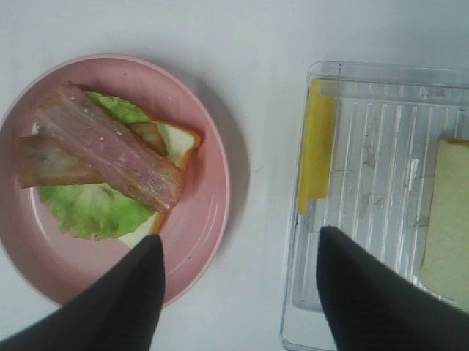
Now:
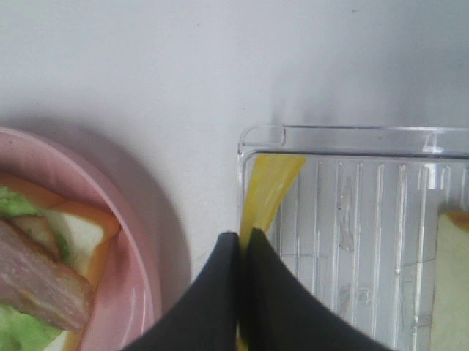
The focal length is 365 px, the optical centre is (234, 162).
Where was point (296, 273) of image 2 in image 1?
[330, 183]
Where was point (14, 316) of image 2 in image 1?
[116, 202]
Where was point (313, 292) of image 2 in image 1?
[342, 198]
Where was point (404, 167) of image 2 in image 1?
[416, 107]
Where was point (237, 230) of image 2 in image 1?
[288, 150]
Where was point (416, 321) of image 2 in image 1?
[417, 221]
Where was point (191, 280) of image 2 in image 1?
[249, 187]
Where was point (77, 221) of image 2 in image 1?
[175, 131]
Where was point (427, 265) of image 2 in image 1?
[427, 180]
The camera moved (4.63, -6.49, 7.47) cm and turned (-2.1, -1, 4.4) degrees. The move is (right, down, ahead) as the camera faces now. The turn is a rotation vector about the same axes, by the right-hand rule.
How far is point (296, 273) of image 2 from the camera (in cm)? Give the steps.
In image 1: (330, 183)
Lens distortion: small
With the camera's turn undone = (330, 183) rotated by (2.1, 1, -4.4) degrees = (338, 162)
Disparity in y = 162 − 273 = -111 px
Pixels from centre = 162 − 162 = 0 px
Depth = (focal length × move down − pixels from centre × move ahead) / disparity = (365 × (-6.49) − 0 × 7.47) / (-111) = (-2368.85 − 0) / (-111) = -2368.85 / (-111) = 21.3 cm
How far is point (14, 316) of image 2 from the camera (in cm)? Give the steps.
In image 1: (116, 202)
Lens distortion: small
With the camera's turn undone = (116, 202) rotated by (2.1, 1, -4.4) degrees = (126, 197)
Disparity in y = 197 − 316 = -119 px
Pixels from centre = 197 − 162 = 35 px
Depth = (focal length × move down − pixels from centre × move ahead) / disparity = (365 × (-6.49) − 35 × 7.47) / (-119) = (-2368.85 − 261.45) / (-119) = -2630.3 / (-119) = 22.1 cm
